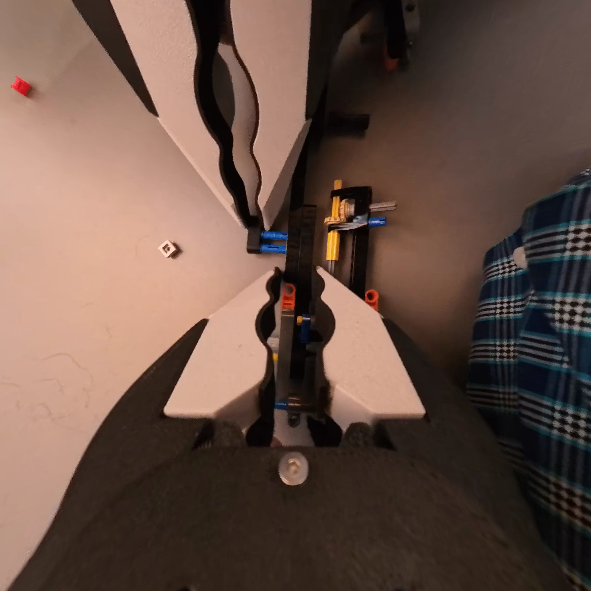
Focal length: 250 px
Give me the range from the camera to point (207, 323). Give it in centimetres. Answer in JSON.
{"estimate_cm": 9.2}
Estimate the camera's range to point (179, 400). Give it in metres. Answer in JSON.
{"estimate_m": 0.066}
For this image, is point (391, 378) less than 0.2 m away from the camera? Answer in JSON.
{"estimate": true}
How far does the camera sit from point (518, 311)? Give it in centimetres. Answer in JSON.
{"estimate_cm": 10.7}
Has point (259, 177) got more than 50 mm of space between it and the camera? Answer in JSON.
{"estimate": true}
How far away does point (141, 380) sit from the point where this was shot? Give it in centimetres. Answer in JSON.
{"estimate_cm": 7.1}
